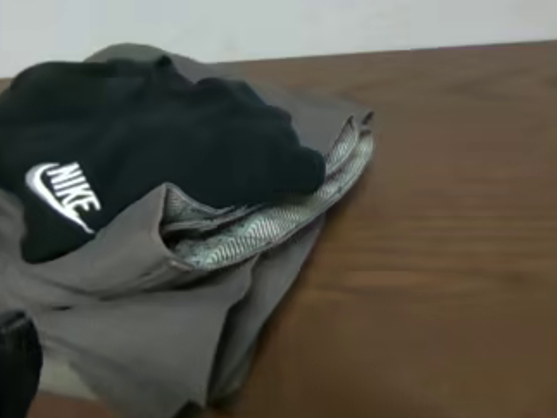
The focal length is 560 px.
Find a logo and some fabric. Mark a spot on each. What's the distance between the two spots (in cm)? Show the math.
Logo: at (64, 190), depth ≈ 25.8 cm
Fabric: at (99, 130), depth ≈ 29.7 cm
Gap in the image plane ≈ 2.9 cm
Depth gap = 29.7 - 25.8 = 3.9 cm
Straight-line distance = √(gap in the image plane² + depth gap²) = √(2.9² + 3.9²) = 4.9 cm
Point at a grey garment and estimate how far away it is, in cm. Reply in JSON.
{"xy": [156, 339], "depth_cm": 22.3}
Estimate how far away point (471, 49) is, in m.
0.615
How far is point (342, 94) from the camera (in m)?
0.544
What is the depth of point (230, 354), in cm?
25.5
